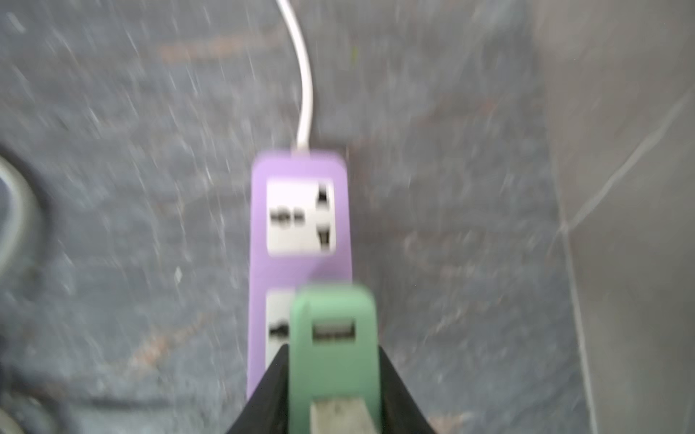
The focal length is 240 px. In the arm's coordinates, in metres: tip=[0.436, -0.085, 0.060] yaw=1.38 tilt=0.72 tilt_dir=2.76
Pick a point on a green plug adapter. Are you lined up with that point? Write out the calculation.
Green plug adapter: pixel (332, 338)
Where the gripper would land if it went straight down: (336, 356)
Offset right in the image ≈ -0.006 m
Offset up in the image ≈ 0.012 m
Image right, in the arm's axes = (cos(yaw), sin(yaw)) = (cos(1.38), sin(1.38)) = (0.190, 0.982)
Image up, in the arm's axes = (-sin(yaw), cos(yaw)) = (-0.982, 0.190)
Move = offset right · image right + offset up · image up = -0.006 · (0.190, 0.982) + 0.012 · (-0.982, 0.190) = (-0.013, -0.004) m
Target = tip + move = (0.436, -0.085) + (-0.013, -0.004) = (0.423, -0.089) m
Length of the move = √((-0.013)² + (-0.004)²) = 0.014 m
Lined up (within 0.02 m)? 0.014 < 0.02, so yes
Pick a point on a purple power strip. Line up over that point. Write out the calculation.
Purple power strip: pixel (300, 218)
Where the gripper would land if it went straight down: (336, 356)
Offset right in the image ≈ -0.016 m
Offset up in the image ≈ 0.054 m
Image right, in the arm's axes = (cos(yaw), sin(yaw)) = (cos(1.38), sin(1.38)) = (0.190, 0.982)
Image up, in the arm's axes = (-sin(yaw), cos(yaw)) = (-0.982, 0.190)
Move = offset right · image right + offset up · image up = -0.016 · (0.190, 0.982) + 0.054 · (-0.982, 0.190) = (-0.056, -0.005) m
Target = tip + move = (0.436, -0.085) + (-0.056, -0.005) = (0.380, -0.090) m
Length of the move = √((-0.056)² + (-0.005)²) = 0.056 m
Lined up to begin with (within 0.02 m)? 0.056 ≥ 0.02, so no
